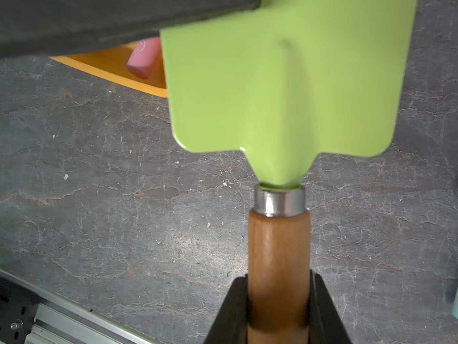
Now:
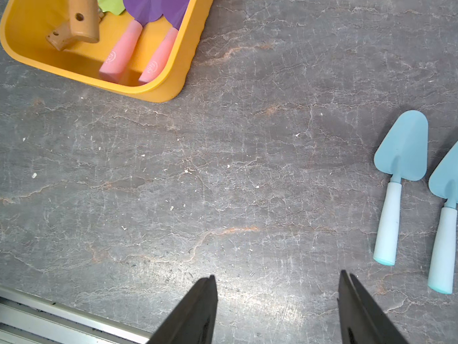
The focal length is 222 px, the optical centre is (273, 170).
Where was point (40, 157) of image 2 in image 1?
[70, 157]
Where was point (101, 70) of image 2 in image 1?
[129, 62]
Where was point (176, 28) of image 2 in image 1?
hidden
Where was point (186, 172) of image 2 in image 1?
[225, 184]
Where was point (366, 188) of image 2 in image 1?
[447, 222]
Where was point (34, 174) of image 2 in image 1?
[66, 176]
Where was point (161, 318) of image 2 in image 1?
[198, 341]
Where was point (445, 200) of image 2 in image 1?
out of view
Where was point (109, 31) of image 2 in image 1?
hidden
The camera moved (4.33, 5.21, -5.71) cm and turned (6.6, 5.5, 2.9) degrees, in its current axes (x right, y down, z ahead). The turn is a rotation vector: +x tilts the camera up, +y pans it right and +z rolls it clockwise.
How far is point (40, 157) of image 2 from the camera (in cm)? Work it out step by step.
Match in image 1: (70, 157)
Lens distortion: small
Without the rotation = (70, 157) rotated by (-6.6, -5.5, -2.9) degrees = (27, 195)
Parallax in y = 195 − 157 = 38 px
Pixels from centre = 195 − 170 = 25 px
Depth = (focal length × move down − pixels from centre × move ahead) ÷ parallax = (222 × 5.21 − 25 × (-5.71)) ÷ 38 = (1156.62 − (-142.75)) ÷ 38 = 1299.37 ÷ 38 = 34.2 cm
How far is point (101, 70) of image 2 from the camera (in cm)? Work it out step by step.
Match in image 1: (129, 62)
Lens distortion: small, but non-square pixels can throw off triangulation
Estimated depth ≈ 31.5 cm
